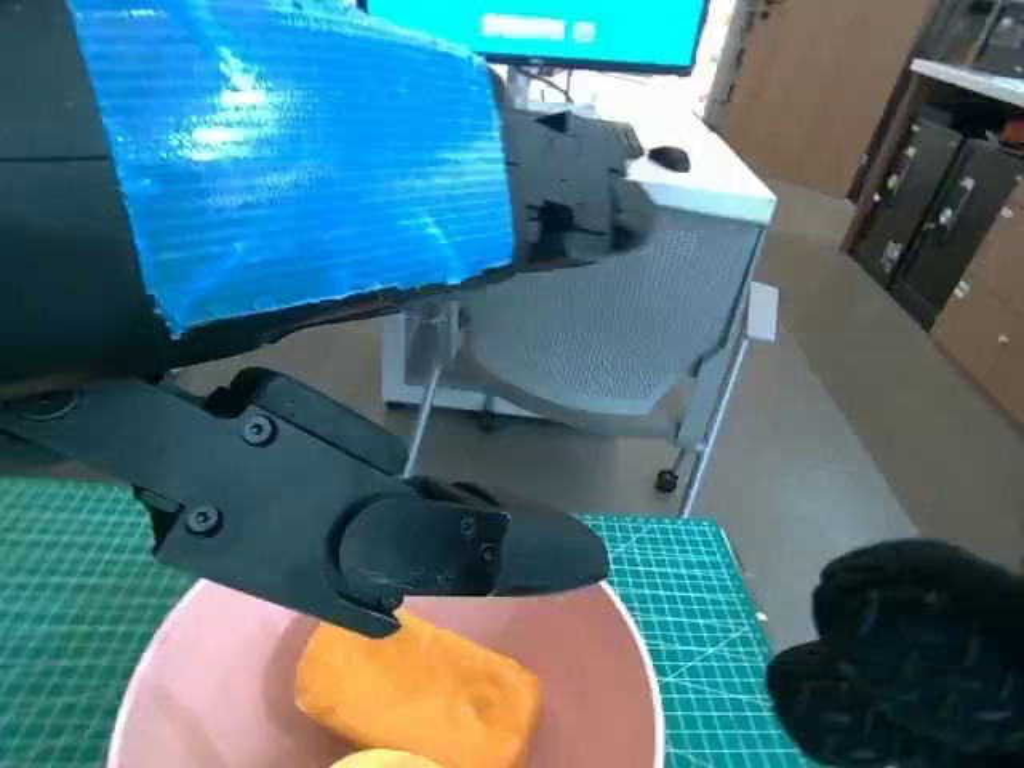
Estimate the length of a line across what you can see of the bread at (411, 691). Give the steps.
Physical size ≈ 10.9 cm
Edge pixels: (306, 645), (529, 744)
Size in pixels = √((529 - 306)² + (744 - 645)²) = 244 px
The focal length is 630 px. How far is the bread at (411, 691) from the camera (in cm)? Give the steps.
Distance from the camera = focal length × physical size / size in pixels = 630 × 10.9 / 244 = 28.1 cm
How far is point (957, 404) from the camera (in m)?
2.30
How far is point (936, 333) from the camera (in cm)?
258.7
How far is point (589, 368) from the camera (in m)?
1.00
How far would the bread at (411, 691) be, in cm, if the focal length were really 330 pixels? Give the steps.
Distance from the camera = focal length × physical size / size in pixels = 330 × 10.9 / 244 = 14.7 cm
